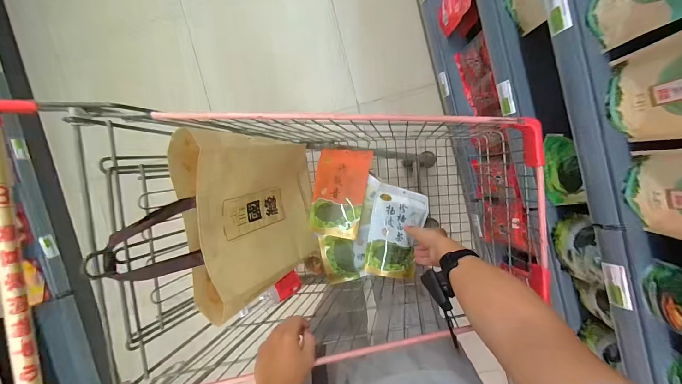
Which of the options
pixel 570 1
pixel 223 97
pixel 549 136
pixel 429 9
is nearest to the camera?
pixel 570 1

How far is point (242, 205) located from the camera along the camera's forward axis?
64.6 centimetres

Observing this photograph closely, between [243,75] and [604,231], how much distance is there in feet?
4.236

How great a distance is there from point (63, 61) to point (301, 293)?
141.2 centimetres

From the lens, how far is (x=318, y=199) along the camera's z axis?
0.803m

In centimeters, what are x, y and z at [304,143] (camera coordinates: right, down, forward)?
(-9.3, -12.4, 81.8)

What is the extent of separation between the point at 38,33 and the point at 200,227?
56.08 inches

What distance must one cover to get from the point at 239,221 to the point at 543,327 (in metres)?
0.522

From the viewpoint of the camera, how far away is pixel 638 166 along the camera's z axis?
1.642ft

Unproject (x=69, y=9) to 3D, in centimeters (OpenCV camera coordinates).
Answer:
(-110.9, -74.8, 130.4)

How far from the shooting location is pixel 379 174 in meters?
0.837

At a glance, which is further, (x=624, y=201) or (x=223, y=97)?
(x=223, y=97)

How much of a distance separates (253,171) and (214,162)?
0.365 feet

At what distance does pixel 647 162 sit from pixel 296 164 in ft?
2.152

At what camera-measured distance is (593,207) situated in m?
0.556

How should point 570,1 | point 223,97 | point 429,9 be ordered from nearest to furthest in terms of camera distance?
point 570,1, point 429,9, point 223,97

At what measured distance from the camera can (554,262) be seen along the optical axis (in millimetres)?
766

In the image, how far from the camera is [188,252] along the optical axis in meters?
0.567

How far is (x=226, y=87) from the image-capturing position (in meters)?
1.314

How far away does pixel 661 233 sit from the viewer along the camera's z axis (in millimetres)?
489

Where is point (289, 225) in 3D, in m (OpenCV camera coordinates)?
(-0.125, 0.080, 0.767)

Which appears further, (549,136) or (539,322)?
(549,136)

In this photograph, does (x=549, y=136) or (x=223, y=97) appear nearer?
(x=549, y=136)
